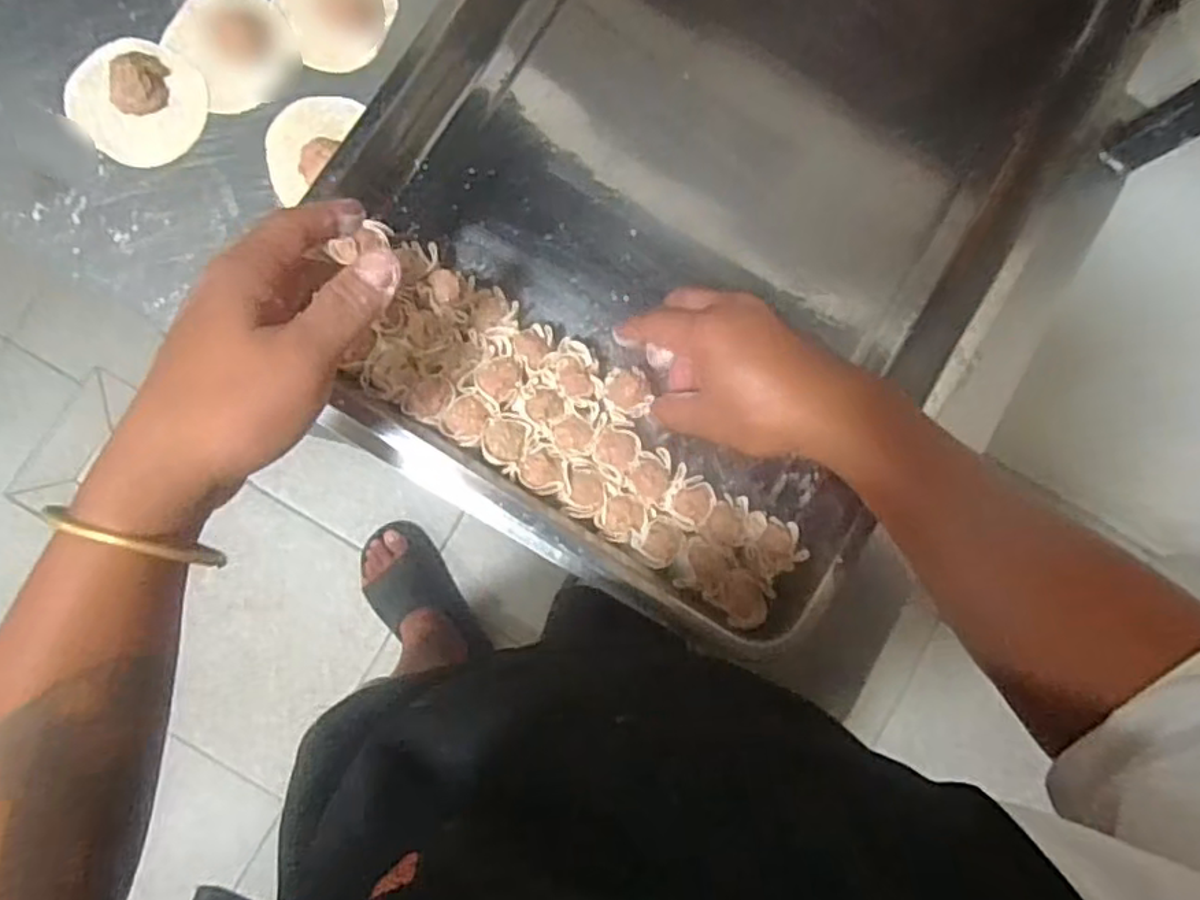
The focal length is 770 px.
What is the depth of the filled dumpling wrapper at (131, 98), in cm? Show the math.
Endpoints: (63, 103), (209, 103)
Actual size ≈ 9.4 cm
Apparent size = 209 - 63 = 146 px
Distance from the camera = focal length * actual size / apparent size = 770 * 9.4 / 146 = 49.6 cm
